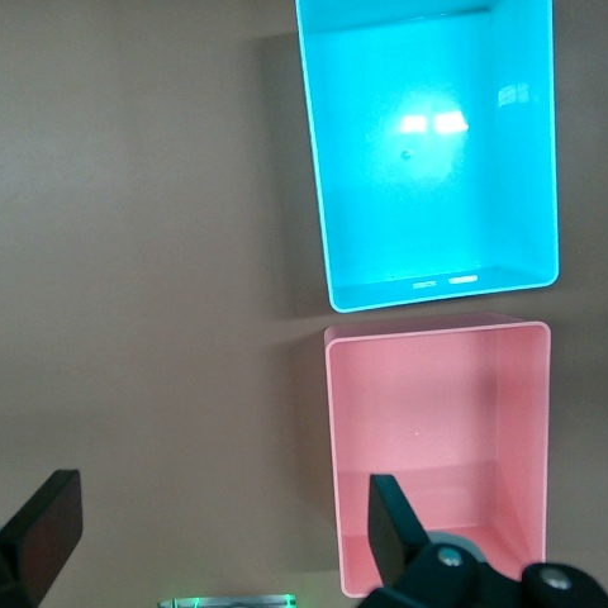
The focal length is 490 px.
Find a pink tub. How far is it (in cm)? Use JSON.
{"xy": [440, 399], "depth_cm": 64.0}
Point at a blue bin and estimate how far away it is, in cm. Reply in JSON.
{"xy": [431, 91], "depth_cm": 57.4}
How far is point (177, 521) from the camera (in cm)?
67.5
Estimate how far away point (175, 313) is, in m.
0.62
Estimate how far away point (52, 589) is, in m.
0.70
